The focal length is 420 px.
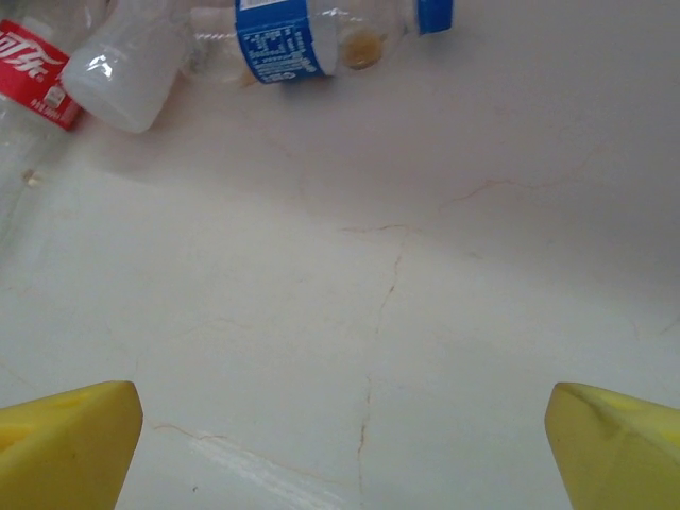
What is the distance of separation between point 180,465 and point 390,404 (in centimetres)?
12.5

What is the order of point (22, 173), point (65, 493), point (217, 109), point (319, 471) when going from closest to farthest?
point (65, 493), point (319, 471), point (217, 109), point (22, 173)

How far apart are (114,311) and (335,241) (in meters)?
0.154

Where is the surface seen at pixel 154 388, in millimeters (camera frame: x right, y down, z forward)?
(-109, 79, 247)

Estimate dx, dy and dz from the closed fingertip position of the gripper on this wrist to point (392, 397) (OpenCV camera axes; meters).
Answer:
(0.026, 0.038, 0.114)

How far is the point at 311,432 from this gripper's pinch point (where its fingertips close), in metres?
0.135

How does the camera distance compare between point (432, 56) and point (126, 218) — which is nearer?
point (432, 56)

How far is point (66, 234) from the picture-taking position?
29.8cm

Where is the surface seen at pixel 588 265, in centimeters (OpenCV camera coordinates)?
(11.9, 0.5, 19.7)

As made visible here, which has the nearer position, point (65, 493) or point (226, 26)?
point (65, 493)

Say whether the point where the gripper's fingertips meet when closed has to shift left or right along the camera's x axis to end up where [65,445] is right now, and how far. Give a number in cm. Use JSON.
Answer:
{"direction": "left", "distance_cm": 4.8}

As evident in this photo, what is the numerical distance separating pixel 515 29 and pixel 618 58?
0.056 metres

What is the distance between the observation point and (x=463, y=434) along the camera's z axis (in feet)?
0.639

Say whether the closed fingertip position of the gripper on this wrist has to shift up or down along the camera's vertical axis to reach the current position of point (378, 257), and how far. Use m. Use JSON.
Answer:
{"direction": "up", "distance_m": 0.032}

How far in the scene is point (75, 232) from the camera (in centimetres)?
29.5

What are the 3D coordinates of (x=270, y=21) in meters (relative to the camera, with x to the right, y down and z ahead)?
(-0.035, -0.122, 0.217)

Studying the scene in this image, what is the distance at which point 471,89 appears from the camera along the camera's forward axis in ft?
0.771

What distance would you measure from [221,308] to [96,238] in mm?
116

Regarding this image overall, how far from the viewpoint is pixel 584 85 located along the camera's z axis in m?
0.217

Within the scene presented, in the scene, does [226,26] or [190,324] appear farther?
[190,324]

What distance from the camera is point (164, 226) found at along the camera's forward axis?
0.274 meters

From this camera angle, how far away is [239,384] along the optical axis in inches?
9.16

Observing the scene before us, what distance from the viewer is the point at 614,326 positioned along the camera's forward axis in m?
0.188

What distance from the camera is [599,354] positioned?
0.612ft

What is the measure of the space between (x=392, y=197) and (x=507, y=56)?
0.103 metres

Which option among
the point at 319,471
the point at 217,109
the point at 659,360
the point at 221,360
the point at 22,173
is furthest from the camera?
the point at 22,173

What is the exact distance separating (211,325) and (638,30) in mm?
282
